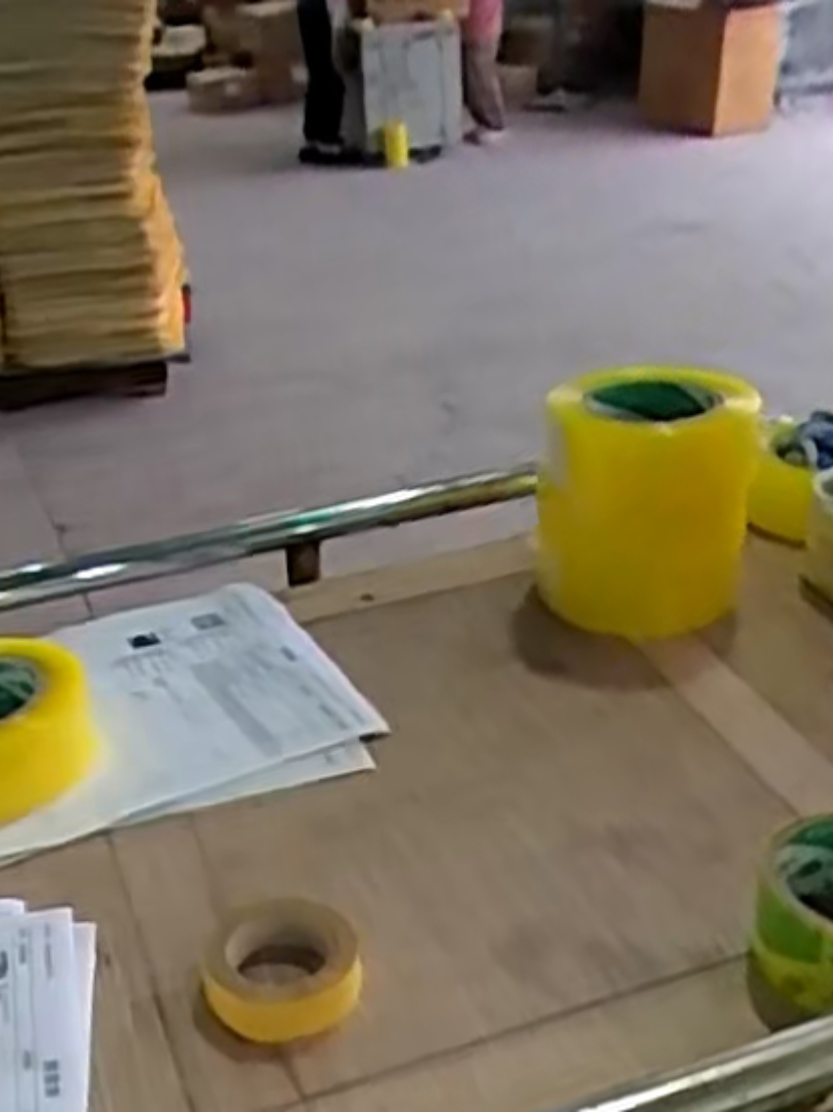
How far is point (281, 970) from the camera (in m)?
0.591
